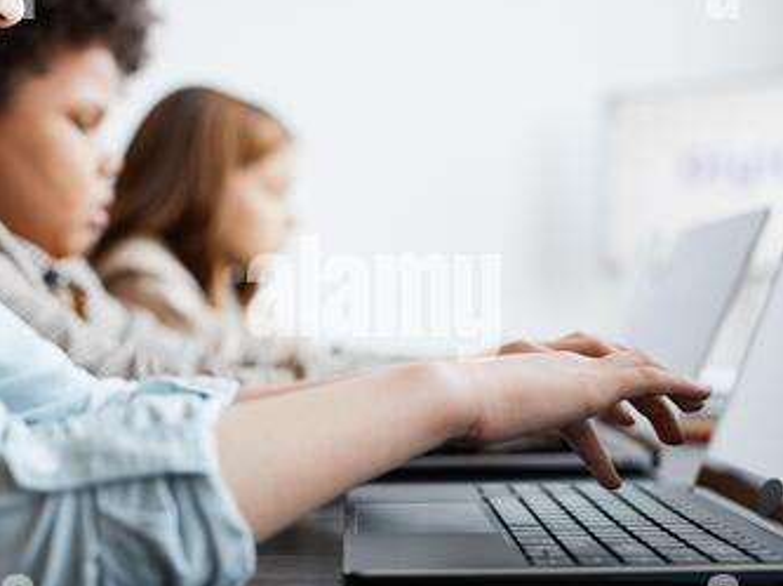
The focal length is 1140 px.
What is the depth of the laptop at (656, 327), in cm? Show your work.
Edges: (451, 476), (768, 209)
Physical span ≈ 32.9 cm
Span in pixels = √((768 - 451)² + (476 - 209)²) = 414 px
Distance from the camera = focal length · physical span / span in pixels = 1140 · 32.9 / 414 = 90.6 cm
